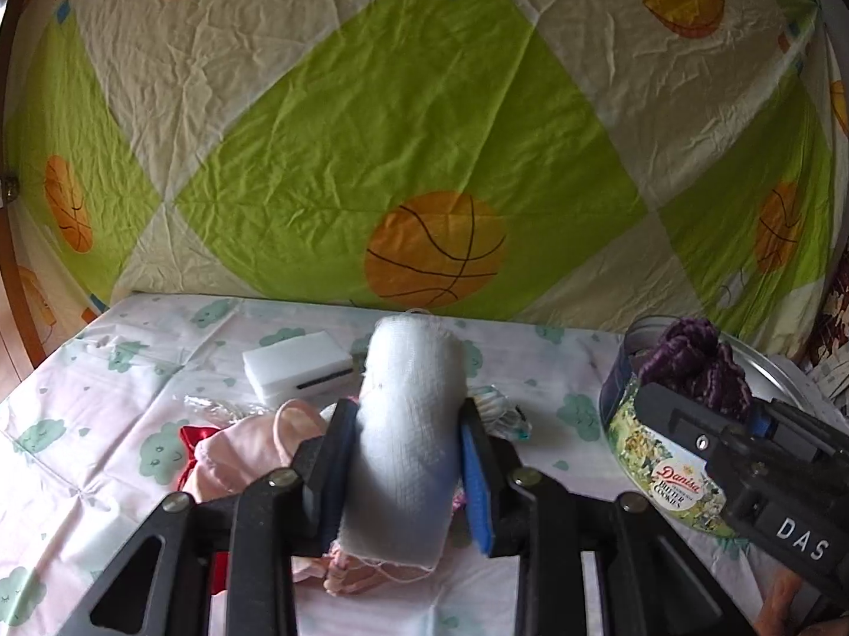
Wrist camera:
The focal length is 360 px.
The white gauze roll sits 9.1 cm from the camera.
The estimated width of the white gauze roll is 2.9 cm.
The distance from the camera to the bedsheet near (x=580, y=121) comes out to 28.3 cm.
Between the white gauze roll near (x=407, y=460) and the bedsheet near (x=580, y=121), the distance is 34.5 cm.
